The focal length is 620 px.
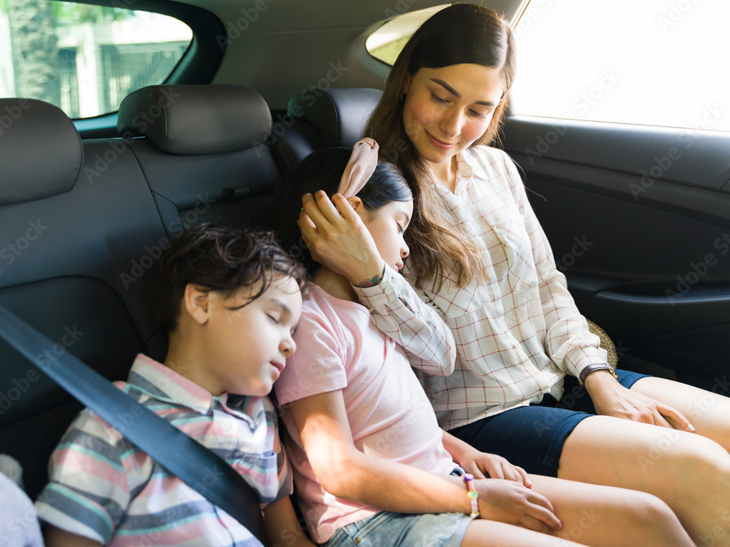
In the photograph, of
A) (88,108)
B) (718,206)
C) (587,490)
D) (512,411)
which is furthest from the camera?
(88,108)

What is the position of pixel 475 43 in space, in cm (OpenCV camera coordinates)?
(23, -49, 132)

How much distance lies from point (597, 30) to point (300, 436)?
1.65m

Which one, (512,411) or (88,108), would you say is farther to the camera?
(88,108)

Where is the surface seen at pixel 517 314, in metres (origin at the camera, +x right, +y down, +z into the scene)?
(0.36, 0.10, 1.46)

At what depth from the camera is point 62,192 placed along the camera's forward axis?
1.12 m

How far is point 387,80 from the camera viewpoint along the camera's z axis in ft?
4.84

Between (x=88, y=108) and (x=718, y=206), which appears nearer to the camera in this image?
(x=718, y=206)

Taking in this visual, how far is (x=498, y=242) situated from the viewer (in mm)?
1461

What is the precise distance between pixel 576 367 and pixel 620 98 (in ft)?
3.33

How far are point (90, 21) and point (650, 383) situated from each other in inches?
77.1

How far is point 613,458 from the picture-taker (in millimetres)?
1182

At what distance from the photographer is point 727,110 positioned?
71.6 inches

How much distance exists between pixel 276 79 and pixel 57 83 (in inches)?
28.6

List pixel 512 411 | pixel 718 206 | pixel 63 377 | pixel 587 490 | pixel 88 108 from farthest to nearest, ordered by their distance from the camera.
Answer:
pixel 88 108
pixel 718 206
pixel 512 411
pixel 587 490
pixel 63 377

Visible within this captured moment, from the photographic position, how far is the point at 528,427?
1.26 metres

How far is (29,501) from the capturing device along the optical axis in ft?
2.58

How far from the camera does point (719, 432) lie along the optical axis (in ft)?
4.16

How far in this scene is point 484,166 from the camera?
5.20 ft

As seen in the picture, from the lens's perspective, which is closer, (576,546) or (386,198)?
(576,546)

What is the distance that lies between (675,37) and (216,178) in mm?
1417

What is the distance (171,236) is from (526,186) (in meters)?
1.27

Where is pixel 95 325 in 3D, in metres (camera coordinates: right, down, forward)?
(-0.49, 0.09, 1.10)
